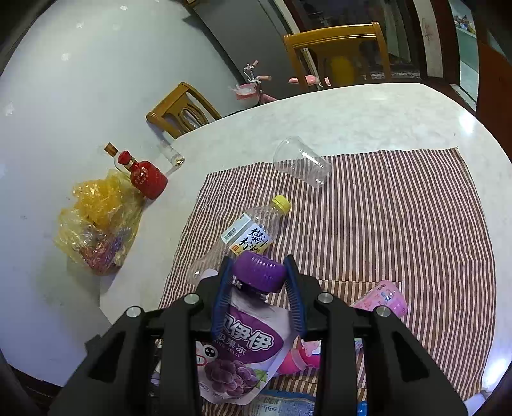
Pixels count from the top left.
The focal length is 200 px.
(1) Which direction should the purple grape-jelly pouch be pushed, away from the camera or toward the camera, so it ends up the same distance from the lens as the red bottle located at x=146, y=178?
Solution: Away from the camera
(2) If the screen darkens row by row starting at the top, which of the ribbed purple cap located at x=265, y=275 or the red bottle located at x=146, y=178 goes dark first?
Solution: The red bottle
(3) Which side of the frame should the arm head for if it wants to touch the red bottle located at x=146, y=178: left or right?
Solution: Left
(4) To get the ribbed purple cap located at x=265, y=275 sharp after focusing on the red bottle located at x=146, y=178, would the focus have to move closer in?
Solution: Yes
(5) If you cropped inward from the right edge of this photo, which would be cut off first, the red bottle located at x=146, y=178 or the purple grape-jelly pouch?
Solution: The purple grape-jelly pouch
(6) Discarding the one that sits higher in the picture, which of the purple grape-jelly pouch or the ribbed purple cap located at x=265, y=275 is kept?
Solution: The purple grape-jelly pouch
